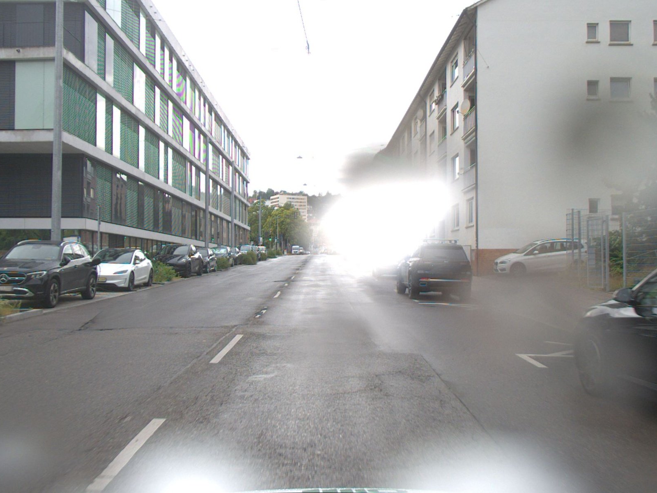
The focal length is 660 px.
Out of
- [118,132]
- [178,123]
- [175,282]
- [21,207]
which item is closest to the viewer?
[175,282]

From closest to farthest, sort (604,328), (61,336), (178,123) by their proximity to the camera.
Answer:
(604,328) < (61,336) < (178,123)

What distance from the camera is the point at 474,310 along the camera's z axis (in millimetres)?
18656

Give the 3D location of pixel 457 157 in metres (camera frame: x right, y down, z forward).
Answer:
(7.49, -4.96, 38.63)

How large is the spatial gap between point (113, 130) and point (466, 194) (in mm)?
20059

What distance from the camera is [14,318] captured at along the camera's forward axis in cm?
1462

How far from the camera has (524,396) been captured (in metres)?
7.79

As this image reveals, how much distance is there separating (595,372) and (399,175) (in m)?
58.7

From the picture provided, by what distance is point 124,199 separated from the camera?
129 feet

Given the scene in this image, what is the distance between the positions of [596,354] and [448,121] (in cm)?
3432

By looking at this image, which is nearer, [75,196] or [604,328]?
[604,328]

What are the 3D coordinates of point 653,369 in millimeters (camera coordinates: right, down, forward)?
(3035, 1092, 6245)

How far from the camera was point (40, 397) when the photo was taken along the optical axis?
7.43m

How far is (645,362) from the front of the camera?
635 cm

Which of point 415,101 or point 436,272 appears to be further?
point 415,101

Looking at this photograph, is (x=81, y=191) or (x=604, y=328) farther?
(x=81, y=191)

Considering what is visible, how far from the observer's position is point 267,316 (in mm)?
16015

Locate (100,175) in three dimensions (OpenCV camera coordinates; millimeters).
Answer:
(-12201, -3613, 35276)

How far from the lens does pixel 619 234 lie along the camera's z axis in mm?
26283

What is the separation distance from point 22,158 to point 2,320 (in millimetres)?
21439

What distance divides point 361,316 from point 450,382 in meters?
7.81

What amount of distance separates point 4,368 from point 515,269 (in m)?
25.2

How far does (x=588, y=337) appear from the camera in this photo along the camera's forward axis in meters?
7.67
